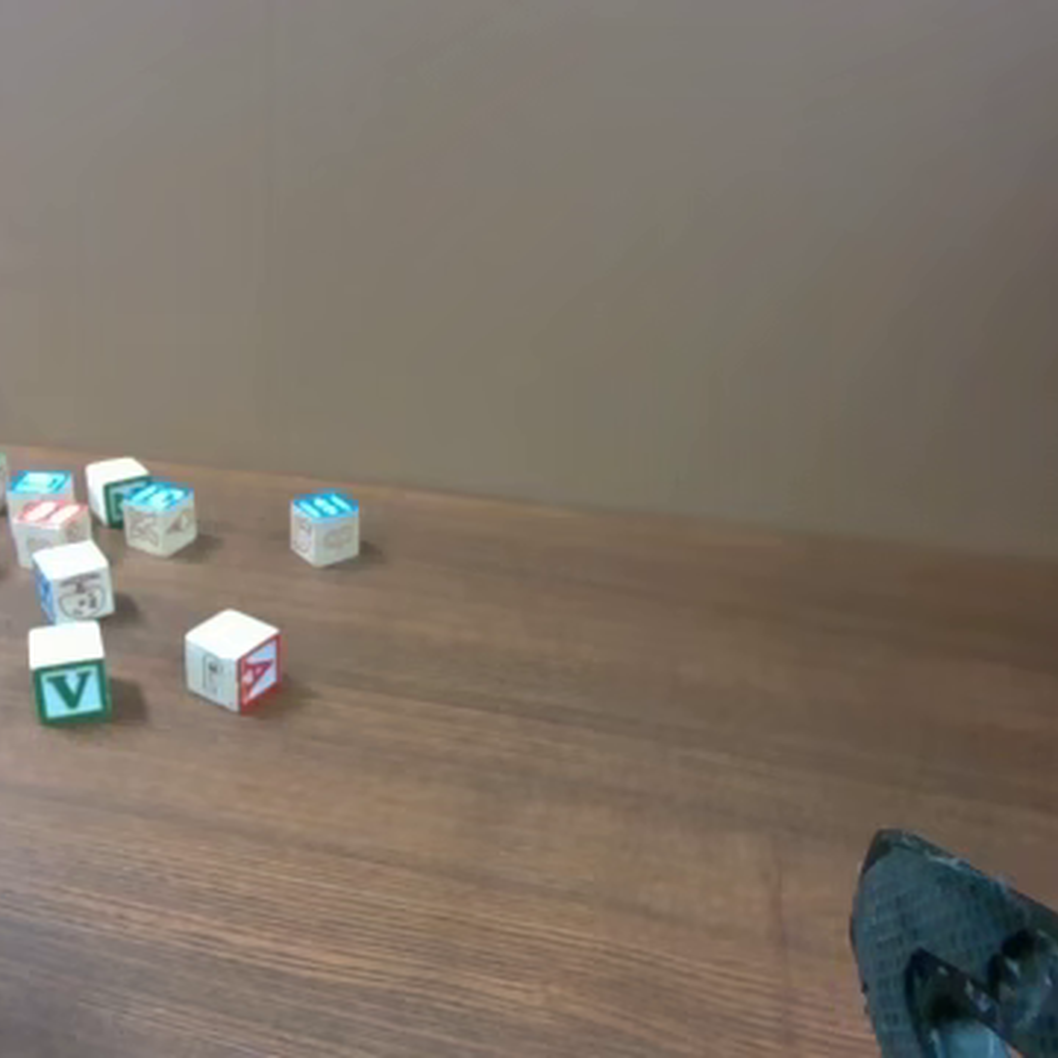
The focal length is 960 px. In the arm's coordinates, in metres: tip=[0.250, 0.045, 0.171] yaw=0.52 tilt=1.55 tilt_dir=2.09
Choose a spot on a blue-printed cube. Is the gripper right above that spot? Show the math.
Blue-printed cube: pixel (324, 512)
Going straight down, the gripper lands: below the picture
Offset right in the picture ≈ -0.034 m
Offset up in the picture ≈ 0.404 m
Picture right, in the arm's axes = (cos(yaw), sin(yaw)) = (cos(0.52), sin(0.52)) = (0.868, 0.497)
Picture up, in the arm's axes = (-sin(yaw), cos(yaw)) = (-0.497, 0.868)
Move = offset right · picture right + offset up · picture up = -0.034 · (0.868, 0.497) + 0.404 · (-0.497, 0.868) = (-0.230, 0.334) m
New position = tip + move = (0.250, 0.045) + (-0.230, 0.334) = (0.020, 0.379) m
Distance to move = √((-0.230)² + 0.334²) = 0.406 m
Lined up (within 0.02 m)? 0.406 ≥ 0.02, so no
